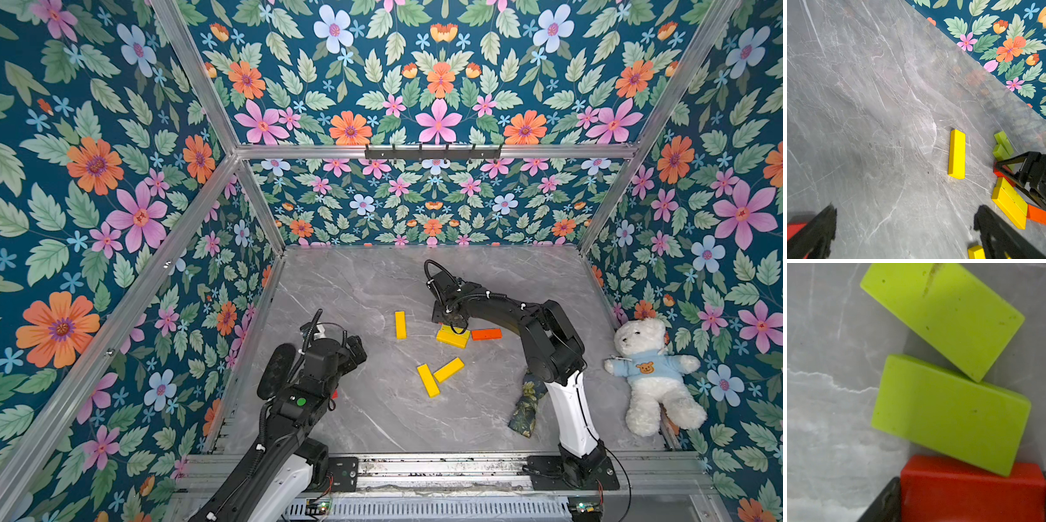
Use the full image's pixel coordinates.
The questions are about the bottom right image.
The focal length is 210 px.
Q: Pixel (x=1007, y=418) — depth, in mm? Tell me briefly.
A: Pixel (x=1007, y=418) appears at a camera distance of 78 mm.
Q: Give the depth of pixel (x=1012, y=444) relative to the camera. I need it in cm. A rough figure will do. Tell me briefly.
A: From the lens, pixel (x=1012, y=444) is about 8 cm away.
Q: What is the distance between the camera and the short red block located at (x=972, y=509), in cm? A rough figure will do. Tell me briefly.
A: The short red block located at (x=972, y=509) has a depth from the camera of 9 cm.
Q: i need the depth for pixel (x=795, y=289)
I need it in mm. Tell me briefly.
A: Along the camera's viewing axis, pixel (x=795, y=289) is 111 mm out.
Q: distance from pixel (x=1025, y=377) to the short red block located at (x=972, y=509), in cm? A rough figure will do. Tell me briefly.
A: Pixel (x=1025, y=377) and the short red block located at (x=972, y=509) sit about 6 cm from each other.
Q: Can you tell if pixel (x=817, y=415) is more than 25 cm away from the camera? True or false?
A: False
